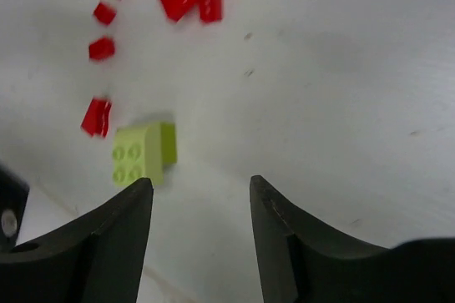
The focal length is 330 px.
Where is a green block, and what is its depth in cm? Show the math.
Pixel: (146, 147)
Edges: (113, 153), (176, 153)
Apparent size = 176 − 113 = 63 px
True size ≈ 4.8 cm
Depth = focal length × true size ÷ apparent size = 330 × 4.8 ÷ 63 = 25.1 cm
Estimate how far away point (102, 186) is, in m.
0.30
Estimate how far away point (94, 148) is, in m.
0.31
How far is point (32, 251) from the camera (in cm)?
7.0
